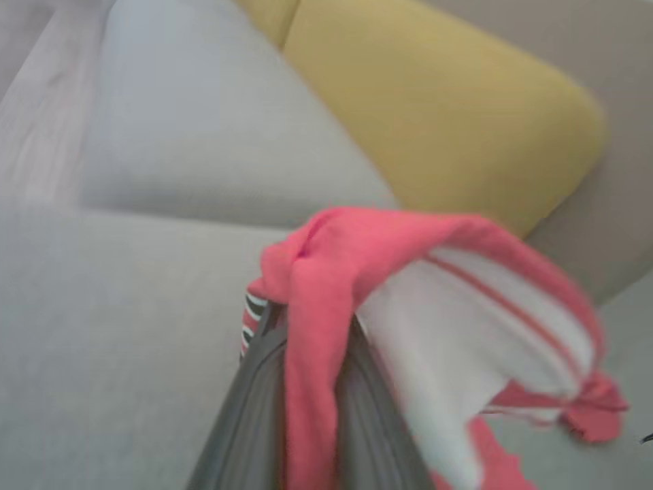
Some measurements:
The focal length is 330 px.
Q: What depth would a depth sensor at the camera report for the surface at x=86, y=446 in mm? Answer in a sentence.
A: In this image, the depth of the surface at x=86, y=446 is roughly 160 millimetres.
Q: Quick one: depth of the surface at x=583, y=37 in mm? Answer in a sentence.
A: In camera coordinates, the surface at x=583, y=37 has a depth of 787 millimetres.
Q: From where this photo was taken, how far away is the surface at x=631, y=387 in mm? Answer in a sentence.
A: The camera sees the surface at x=631, y=387 at a depth of 855 millimetres.
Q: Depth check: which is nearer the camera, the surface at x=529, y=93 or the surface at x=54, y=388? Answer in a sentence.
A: In the comparison between the surface at x=529, y=93 and the surface at x=54, y=388, the closer to the camera is the surface at x=54, y=388.
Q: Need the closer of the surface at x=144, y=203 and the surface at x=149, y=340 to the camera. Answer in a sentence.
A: Of the surface at x=144, y=203 and the surface at x=149, y=340, nearest the camera position is the surface at x=149, y=340.
